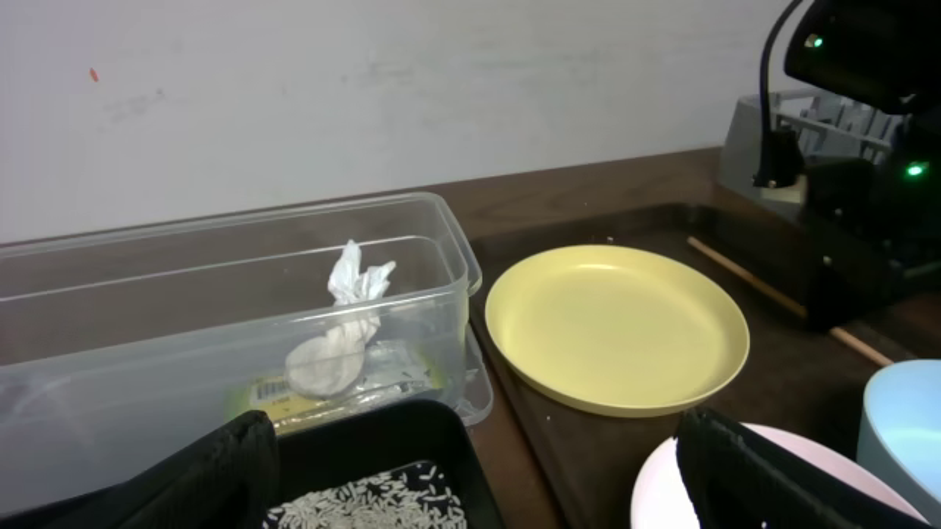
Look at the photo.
In the pointing direction, the distance still to close between the jaws and the yellow plate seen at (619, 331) is 22.9 cm.
Distance from the fingertips to the brown tray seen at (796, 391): 30.0 cm.
The lateral offset of the yellow plate from the gripper fingertips is 10.9 cm right.
To grasp the light-blue bowl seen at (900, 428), the jaws have to slide right.
